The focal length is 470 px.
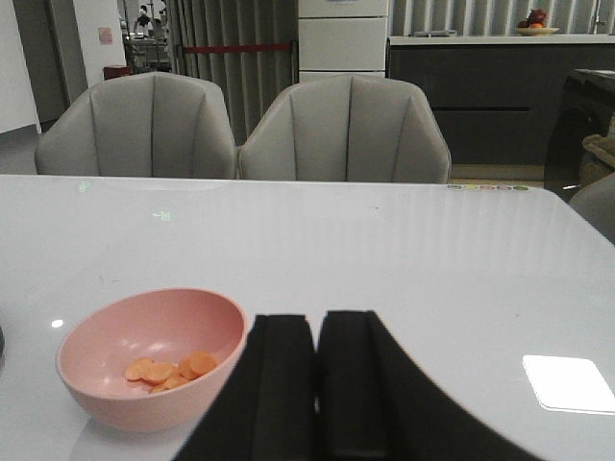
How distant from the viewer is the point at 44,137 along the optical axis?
45.22 inches

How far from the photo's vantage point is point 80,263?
596mm

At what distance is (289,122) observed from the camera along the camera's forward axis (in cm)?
115.7

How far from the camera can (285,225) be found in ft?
2.30

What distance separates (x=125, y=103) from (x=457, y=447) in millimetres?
1290

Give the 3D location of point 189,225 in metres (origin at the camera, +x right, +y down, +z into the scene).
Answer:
(-0.172, 0.009, 0.707)

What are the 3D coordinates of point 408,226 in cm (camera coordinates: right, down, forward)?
(15.1, 1.0, 69.0)

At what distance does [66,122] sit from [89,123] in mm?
52

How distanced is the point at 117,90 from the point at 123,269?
0.79 m

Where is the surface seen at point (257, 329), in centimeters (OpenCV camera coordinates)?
(-1.1, 2.5, 10.5)

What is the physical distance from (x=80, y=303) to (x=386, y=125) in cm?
81.2

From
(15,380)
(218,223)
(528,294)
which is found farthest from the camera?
(218,223)

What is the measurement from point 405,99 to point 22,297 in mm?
879

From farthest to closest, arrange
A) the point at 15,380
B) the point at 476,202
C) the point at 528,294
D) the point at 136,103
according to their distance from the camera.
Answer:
the point at 136,103 > the point at 476,202 > the point at 528,294 > the point at 15,380

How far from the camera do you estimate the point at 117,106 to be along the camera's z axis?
3.982 feet

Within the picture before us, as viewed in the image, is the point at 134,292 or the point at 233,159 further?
the point at 233,159

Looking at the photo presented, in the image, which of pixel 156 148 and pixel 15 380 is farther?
pixel 156 148

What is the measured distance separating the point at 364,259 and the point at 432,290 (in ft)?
0.33

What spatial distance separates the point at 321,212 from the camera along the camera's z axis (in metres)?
0.74

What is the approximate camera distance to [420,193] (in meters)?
0.82

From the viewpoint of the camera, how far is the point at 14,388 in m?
0.39

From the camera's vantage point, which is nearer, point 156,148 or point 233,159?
point 233,159

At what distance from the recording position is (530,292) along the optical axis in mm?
517
